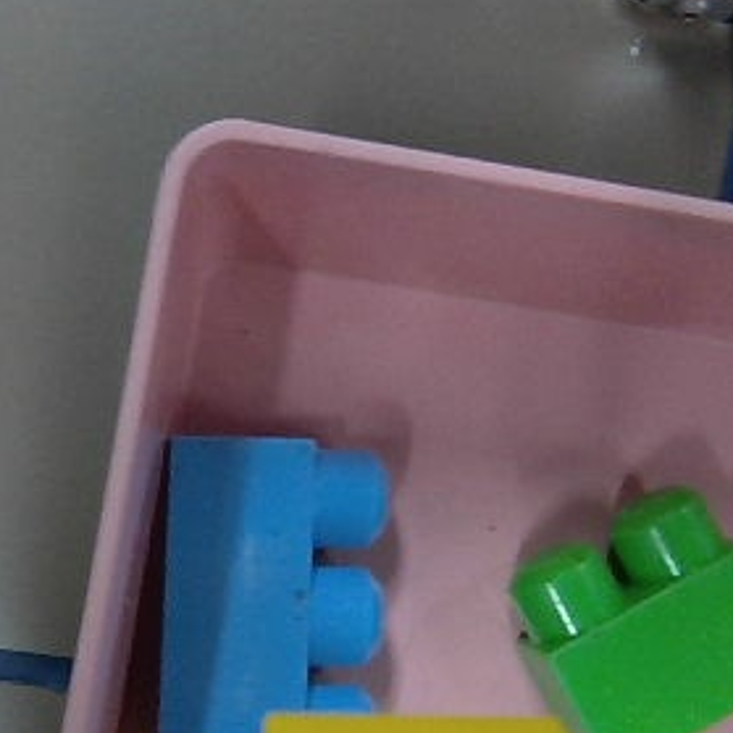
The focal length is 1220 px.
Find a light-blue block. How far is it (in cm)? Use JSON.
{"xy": [258, 613], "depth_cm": 31.3}
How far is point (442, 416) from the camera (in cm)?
34.9
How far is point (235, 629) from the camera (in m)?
0.313
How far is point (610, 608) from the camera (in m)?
0.322
